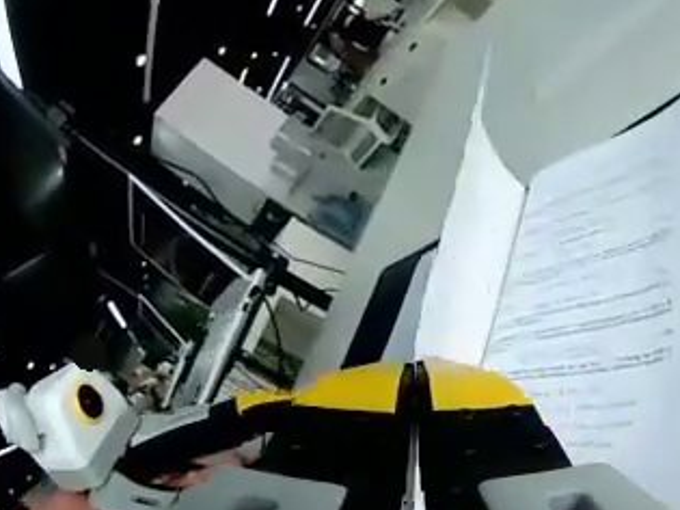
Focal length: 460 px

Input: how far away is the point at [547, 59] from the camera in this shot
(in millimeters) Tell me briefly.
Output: Roughly 468 millimeters.
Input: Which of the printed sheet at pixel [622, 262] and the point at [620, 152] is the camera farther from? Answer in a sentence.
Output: It's the point at [620, 152].
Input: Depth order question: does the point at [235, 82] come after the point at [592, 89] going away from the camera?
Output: Yes.
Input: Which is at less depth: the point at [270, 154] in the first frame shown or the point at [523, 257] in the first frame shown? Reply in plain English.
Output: The point at [523, 257] in the first frame shown, it seems.
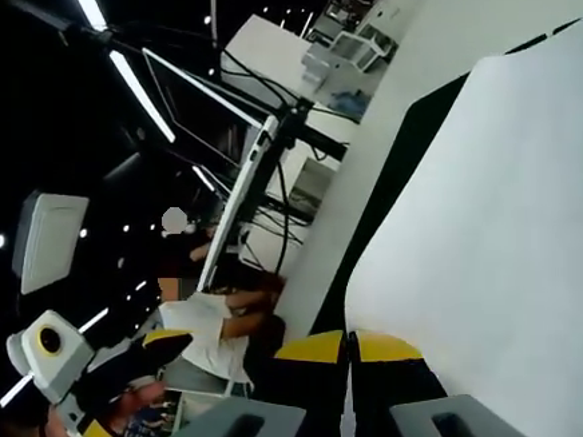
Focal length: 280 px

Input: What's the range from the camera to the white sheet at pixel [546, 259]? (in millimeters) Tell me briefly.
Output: Estimated at 70 millimeters.
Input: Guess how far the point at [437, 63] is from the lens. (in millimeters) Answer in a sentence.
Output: That's 253 millimeters.
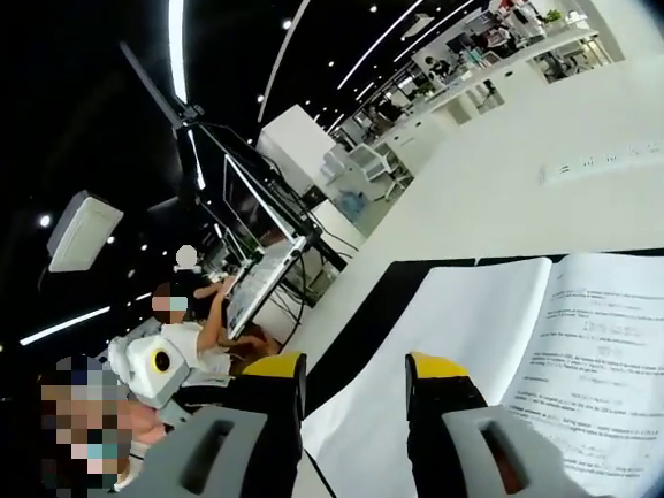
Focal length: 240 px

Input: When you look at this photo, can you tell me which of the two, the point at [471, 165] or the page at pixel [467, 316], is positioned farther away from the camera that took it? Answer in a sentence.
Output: That's the point at [471, 165].
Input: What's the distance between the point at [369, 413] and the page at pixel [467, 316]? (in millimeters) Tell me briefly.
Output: 148 millimeters
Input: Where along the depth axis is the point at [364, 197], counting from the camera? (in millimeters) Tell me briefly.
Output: Depth: 3929 millimeters.
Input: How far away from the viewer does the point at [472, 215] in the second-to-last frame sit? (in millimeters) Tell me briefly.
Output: Somewhere near 122 millimeters.
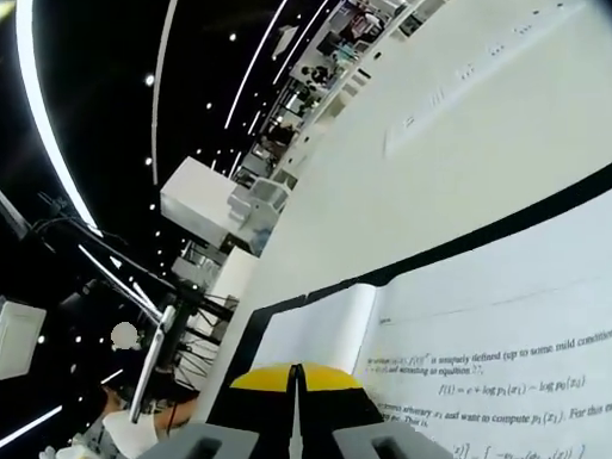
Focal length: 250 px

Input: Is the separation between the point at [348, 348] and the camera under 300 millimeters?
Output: Yes.
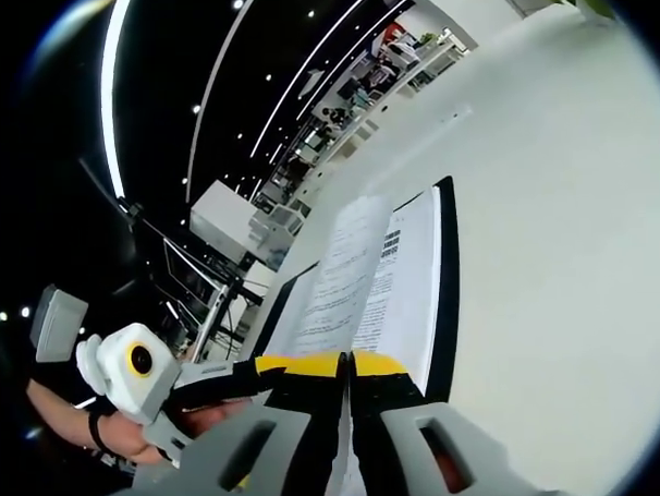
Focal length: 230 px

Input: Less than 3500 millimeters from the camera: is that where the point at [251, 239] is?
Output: No.
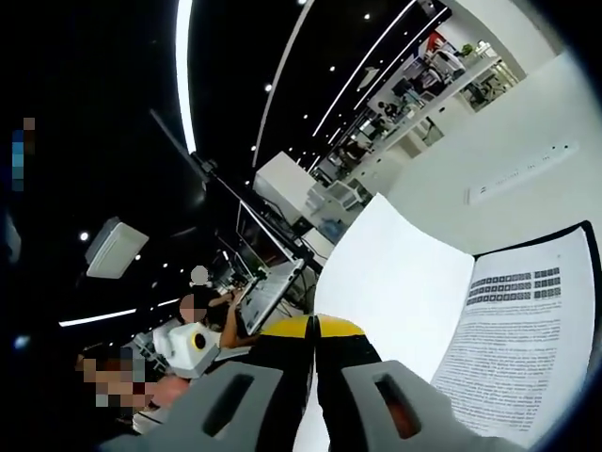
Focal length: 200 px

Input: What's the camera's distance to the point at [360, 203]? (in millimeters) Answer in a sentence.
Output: It's about 3281 millimeters away.
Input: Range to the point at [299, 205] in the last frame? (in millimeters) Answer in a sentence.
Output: The point at [299, 205] in the last frame sits about 4464 millimeters away.
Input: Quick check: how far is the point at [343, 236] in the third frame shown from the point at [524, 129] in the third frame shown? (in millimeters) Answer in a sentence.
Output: My estimate is 1684 millimeters.
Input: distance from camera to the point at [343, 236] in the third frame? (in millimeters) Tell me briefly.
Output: Depth: 2024 millimeters.
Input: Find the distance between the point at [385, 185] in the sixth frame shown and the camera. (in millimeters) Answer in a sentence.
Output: It's roughly 2614 millimeters from the lens.
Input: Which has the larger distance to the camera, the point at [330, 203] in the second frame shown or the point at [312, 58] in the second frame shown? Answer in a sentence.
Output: The more distant is the point at [312, 58] in the second frame shown.
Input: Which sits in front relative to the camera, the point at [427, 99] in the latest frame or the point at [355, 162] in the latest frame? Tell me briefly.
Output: The point at [427, 99] in the latest frame.
